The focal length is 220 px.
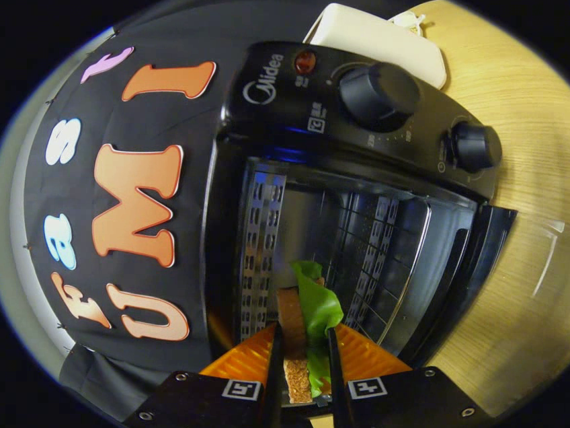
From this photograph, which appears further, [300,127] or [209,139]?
[209,139]

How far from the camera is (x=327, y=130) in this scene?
74 millimetres

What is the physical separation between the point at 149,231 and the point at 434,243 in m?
0.64

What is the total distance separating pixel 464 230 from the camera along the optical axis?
11.1 centimetres

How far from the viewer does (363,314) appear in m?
0.20

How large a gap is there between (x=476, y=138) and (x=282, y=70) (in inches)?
3.94

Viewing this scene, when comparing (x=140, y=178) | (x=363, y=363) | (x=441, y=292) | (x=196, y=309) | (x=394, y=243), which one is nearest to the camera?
(x=363, y=363)

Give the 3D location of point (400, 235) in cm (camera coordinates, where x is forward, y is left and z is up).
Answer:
(17.2, -10.0, -1.9)

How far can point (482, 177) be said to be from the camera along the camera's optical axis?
0.295 feet

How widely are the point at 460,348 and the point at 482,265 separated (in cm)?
9.1

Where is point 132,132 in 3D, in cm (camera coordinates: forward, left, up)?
(46.4, 42.7, 27.2)

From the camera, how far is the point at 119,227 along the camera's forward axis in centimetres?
51.3

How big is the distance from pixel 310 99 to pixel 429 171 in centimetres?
6.4

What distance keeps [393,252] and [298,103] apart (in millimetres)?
165

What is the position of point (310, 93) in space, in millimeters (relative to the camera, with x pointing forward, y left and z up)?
(71, -8, 52)

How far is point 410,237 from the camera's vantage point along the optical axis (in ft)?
0.52

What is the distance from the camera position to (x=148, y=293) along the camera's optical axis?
0.57 m

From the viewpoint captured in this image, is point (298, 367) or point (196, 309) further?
point (196, 309)

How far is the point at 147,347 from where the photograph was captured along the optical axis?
63.2 centimetres

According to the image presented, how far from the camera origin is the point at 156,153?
1.617 ft

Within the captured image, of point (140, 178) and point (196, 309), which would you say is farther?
point (196, 309)

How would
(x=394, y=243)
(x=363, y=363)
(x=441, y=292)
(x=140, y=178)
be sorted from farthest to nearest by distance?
(x=140, y=178), (x=394, y=243), (x=441, y=292), (x=363, y=363)

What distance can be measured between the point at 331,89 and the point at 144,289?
0.76 meters
